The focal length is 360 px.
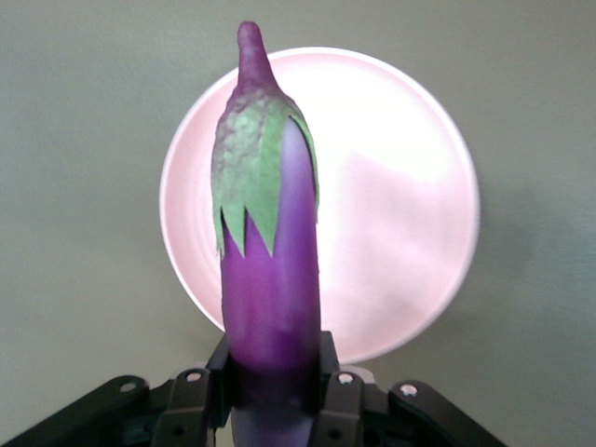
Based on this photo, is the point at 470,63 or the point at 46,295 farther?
the point at 46,295

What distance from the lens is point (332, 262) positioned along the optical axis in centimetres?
24.4

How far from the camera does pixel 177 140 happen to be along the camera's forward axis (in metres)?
0.232

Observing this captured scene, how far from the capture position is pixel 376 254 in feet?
0.774

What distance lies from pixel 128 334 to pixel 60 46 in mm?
225

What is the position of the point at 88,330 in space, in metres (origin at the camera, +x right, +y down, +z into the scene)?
(-0.177, 0.085, 0.297)

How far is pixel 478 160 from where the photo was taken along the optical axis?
22.3 cm

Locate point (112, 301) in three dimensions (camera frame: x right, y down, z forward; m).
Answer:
(-0.152, 0.059, 0.289)

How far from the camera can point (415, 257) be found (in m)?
0.228

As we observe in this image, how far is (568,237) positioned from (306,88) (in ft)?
0.614

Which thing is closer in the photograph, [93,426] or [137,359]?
[93,426]

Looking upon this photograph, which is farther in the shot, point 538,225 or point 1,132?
point 1,132

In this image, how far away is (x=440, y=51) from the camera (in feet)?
0.717

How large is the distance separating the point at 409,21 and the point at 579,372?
9.78 inches

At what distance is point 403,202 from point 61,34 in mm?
273

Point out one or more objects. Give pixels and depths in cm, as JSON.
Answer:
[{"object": "pink plate", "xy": [401, 215], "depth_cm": 22.8}, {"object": "eggplant", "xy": [270, 278], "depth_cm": 11.4}]

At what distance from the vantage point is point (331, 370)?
0.125 m

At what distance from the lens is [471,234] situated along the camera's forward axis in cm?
20.8
